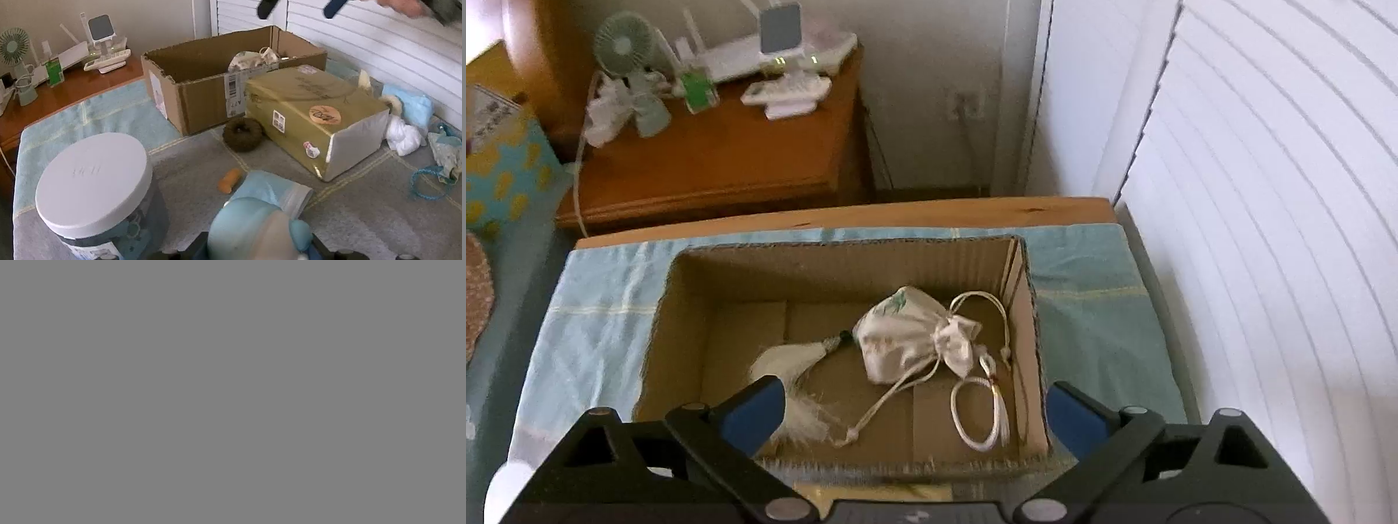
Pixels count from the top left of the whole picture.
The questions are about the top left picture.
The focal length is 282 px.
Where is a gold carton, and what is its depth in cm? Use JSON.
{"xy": [314, 115], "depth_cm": 24.6}
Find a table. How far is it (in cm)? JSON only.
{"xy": [375, 205], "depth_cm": 24.6}
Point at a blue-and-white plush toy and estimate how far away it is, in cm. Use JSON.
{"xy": [257, 247], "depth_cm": 12.4}
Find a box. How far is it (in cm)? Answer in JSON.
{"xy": [201, 99], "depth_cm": 29.7}
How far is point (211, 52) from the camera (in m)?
0.404
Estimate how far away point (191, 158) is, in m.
0.294
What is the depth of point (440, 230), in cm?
22.2
